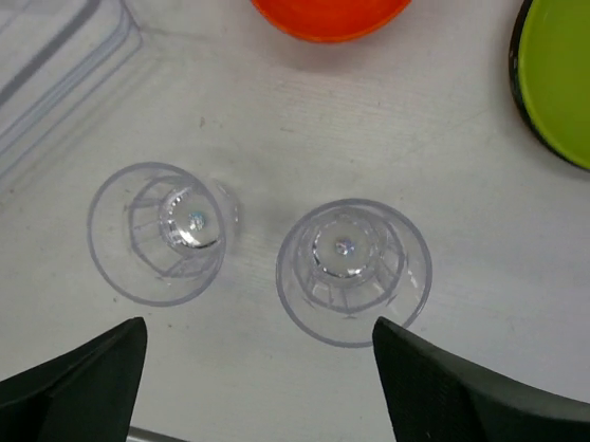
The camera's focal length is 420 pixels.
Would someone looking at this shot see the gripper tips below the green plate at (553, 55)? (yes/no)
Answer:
Yes.
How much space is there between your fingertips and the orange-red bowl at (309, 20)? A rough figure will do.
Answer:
The orange-red bowl at (309, 20) sits 8 inches from the gripper's fingertips.
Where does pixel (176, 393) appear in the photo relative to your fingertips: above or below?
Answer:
In the photo, pixel (176, 393) is below the fingertips.
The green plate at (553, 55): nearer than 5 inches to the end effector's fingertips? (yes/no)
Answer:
No
